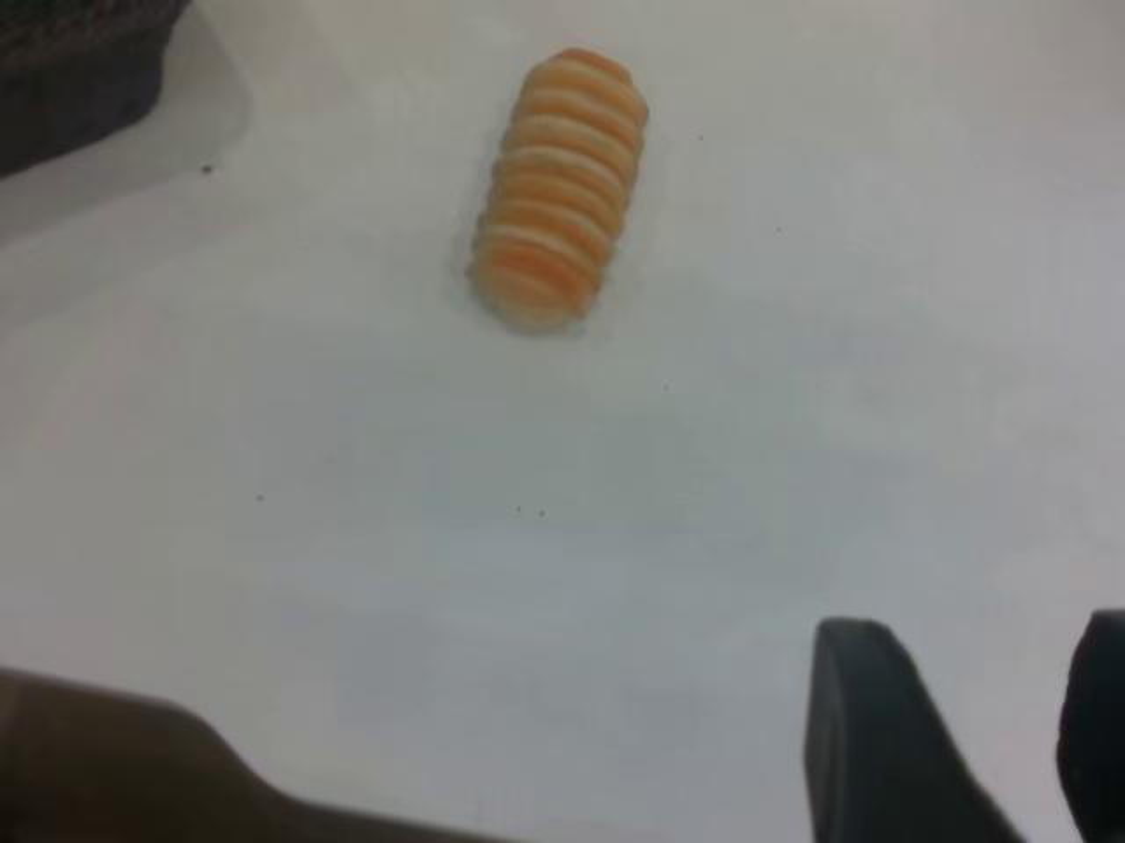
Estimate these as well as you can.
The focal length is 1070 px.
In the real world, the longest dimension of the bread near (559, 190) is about 139 mm.
